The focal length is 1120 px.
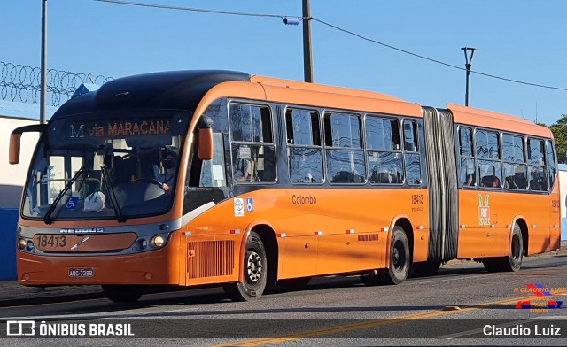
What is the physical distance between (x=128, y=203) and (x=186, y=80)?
2205 mm

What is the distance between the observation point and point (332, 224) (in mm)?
19250

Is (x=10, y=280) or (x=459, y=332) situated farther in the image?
(x=10, y=280)

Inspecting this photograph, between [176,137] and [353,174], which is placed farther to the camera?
[353,174]

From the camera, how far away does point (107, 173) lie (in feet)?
52.0

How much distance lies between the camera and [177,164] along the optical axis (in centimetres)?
1562

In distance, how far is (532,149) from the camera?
92.3ft

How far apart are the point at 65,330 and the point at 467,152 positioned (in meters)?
14.0

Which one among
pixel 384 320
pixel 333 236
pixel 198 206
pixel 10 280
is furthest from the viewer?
pixel 10 280

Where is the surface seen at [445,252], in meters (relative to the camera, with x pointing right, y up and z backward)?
(3.38, -1.66, -23.47)

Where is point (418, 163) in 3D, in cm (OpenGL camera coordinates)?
(272, 20, -2256)

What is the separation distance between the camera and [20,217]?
16469mm

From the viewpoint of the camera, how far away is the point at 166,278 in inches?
595

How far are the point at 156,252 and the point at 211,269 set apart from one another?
1.10 m

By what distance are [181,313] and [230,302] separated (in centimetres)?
223

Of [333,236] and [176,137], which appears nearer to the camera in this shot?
[176,137]

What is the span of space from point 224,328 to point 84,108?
5.43 meters

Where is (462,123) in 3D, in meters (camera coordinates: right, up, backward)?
(3.95, 1.11, -24.81)

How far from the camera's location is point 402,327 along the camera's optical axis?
41.0 feet

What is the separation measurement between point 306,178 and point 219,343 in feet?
25.3

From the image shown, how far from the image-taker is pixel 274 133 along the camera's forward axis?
17.8 meters

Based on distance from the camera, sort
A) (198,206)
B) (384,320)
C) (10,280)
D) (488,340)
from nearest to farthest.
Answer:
(488,340)
(384,320)
(198,206)
(10,280)

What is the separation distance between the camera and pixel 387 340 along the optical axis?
11.4m
